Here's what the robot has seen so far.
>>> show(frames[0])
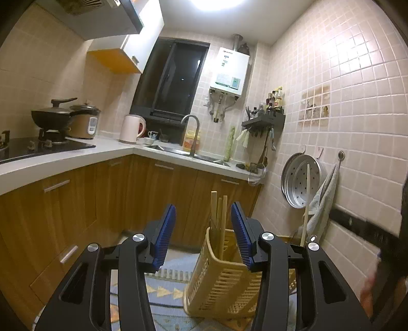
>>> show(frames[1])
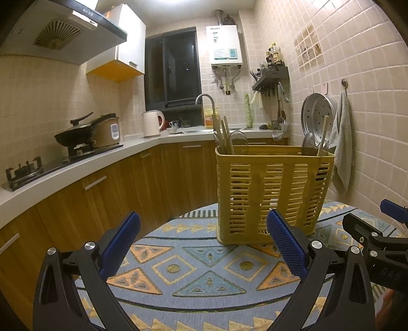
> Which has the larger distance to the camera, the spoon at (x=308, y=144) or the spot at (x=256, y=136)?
the spot at (x=256, y=136)
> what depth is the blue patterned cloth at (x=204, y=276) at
~17.2 cm
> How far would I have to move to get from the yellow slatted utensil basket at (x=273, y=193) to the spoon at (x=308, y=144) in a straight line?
~12.0 cm
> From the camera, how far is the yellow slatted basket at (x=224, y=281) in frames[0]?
~14.6 cm
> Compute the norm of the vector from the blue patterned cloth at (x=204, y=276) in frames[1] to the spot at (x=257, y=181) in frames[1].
~14.5 cm
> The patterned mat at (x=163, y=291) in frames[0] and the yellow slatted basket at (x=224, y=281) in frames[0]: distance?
~13.7 cm
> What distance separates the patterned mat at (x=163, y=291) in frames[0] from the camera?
~20.1 cm
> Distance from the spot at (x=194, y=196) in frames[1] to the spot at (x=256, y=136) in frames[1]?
~70.4 cm
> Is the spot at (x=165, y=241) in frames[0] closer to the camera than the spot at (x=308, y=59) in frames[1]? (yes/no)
yes
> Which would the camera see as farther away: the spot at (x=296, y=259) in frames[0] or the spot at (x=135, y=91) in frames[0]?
the spot at (x=135, y=91) in frames[0]
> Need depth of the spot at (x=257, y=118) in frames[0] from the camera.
~107.6 cm
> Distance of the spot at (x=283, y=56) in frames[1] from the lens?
~87.5 cm
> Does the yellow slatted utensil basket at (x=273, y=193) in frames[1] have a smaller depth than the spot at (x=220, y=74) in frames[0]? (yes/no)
yes
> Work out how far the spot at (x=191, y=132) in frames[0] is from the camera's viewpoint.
~160.3 cm
